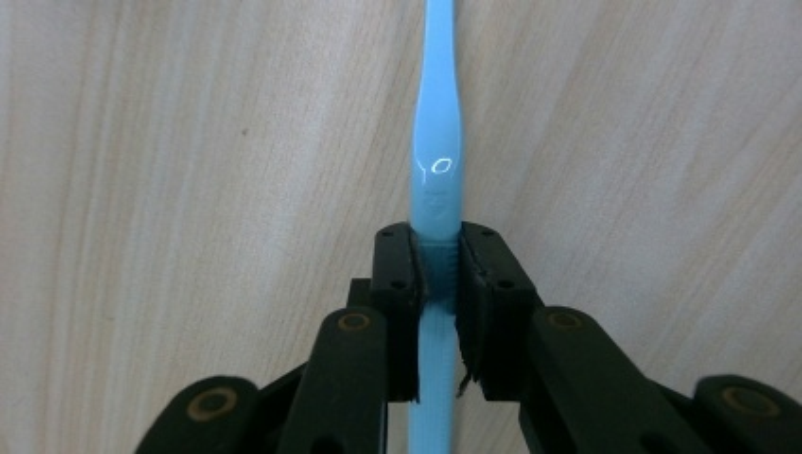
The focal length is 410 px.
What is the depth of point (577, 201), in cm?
11.4
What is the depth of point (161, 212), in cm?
12.2
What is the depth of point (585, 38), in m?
0.104
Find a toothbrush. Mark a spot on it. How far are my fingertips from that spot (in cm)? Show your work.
Where the fingertips would meet: at (436, 254), depth ~ 11.4 cm
Toothbrush: at (435, 163), depth ~ 9.0 cm
Ahead = object depth - fingertip depth = 9.0 - 11.4 = -2.4 cm
Right of the fingertips ~ -0.2 cm
Down from the fingertips ~ -2.1 cm
Straight-line distance = sqrt(ahead**2 + right**2 + down**2) = sqrt((-2.4)**2 + (-0.2)**2 + (-2.1)**2) = 3.2 cm
